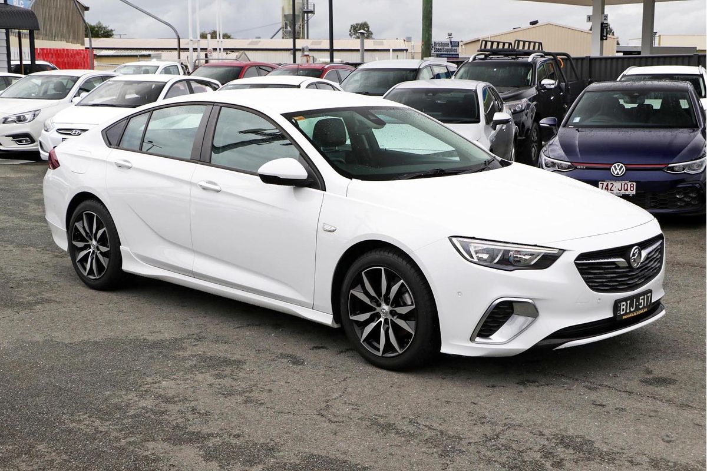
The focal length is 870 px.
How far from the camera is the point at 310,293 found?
16.5 ft

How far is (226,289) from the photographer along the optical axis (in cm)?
555

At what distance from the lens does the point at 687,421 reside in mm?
4102

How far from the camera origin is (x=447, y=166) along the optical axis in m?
5.42

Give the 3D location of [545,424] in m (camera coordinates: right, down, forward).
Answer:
(0.90, 0.89, 4.07)

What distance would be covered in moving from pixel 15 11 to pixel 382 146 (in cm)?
2552

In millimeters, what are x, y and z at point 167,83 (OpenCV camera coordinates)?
(-3067, -2503, 14281)

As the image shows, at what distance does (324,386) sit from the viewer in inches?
180

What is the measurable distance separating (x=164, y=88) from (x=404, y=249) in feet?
34.2

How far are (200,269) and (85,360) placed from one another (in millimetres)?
996

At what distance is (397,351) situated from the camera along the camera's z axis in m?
4.71

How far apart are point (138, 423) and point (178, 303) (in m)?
2.19

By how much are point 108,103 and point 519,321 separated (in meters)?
11.2

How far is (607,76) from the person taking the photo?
27656 mm

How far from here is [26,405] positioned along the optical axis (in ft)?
14.2

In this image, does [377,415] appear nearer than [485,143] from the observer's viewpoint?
Yes

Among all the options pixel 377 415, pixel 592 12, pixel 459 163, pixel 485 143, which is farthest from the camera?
pixel 592 12

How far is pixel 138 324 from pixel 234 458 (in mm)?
2202

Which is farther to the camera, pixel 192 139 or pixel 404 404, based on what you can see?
pixel 192 139

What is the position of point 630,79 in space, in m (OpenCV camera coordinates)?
(4.61, -2.60, 14.40)

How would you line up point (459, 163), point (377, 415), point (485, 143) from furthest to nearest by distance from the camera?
point (485, 143) → point (459, 163) → point (377, 415)

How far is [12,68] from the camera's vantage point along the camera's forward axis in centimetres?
3112

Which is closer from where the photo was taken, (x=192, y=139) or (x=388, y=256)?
(x=388, y=256)
